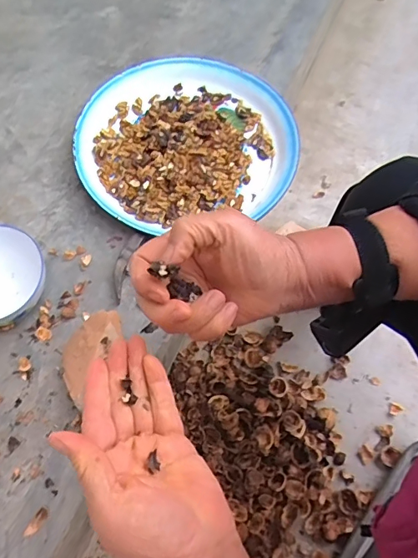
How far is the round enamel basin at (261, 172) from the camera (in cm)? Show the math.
Edge pixels: (72, 145), (300, 145)
True size ≈ 36.7 cm
Size in the image = 300 − 72 = 228 px
Focal length ≈ 470 px
Depth = focal length × true size / size in the image = 470 × 36.7 / 228 = 75.7 cm
